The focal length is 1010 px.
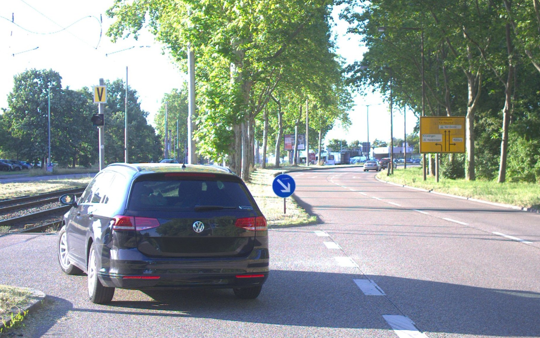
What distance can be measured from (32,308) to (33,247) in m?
8.02

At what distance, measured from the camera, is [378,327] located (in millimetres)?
9287

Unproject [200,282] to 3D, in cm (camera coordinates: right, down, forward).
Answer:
(-65, 105, 941)

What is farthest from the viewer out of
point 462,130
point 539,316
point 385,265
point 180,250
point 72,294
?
point 462,130

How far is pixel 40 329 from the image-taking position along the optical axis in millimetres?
9003

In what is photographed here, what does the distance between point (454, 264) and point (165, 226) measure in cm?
701

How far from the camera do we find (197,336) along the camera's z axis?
8.76 metres

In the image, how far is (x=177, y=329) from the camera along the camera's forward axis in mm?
9131

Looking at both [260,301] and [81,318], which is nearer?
[81,318]

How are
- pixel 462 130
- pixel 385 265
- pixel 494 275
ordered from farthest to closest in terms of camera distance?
1. pixel 462 130
2. pixel 385 265
3. pixel 494 275

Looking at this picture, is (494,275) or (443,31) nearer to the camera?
(494,275)

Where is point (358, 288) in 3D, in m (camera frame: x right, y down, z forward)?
(1.06, 1.43, 12.10)

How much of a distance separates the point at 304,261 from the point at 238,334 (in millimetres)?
6631

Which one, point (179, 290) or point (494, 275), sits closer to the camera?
point (179, 290)

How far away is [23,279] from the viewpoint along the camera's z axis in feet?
41.5

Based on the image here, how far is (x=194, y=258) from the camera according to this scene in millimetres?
9515

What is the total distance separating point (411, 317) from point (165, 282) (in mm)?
2456

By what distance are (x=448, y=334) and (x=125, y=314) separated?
10.1 ft

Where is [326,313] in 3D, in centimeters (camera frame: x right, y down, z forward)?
(57, 144, 1016)

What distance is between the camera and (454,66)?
78105 millimetres

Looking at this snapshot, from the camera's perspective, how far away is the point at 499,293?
39.1 feet

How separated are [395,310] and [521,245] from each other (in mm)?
9236

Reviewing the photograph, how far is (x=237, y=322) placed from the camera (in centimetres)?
952
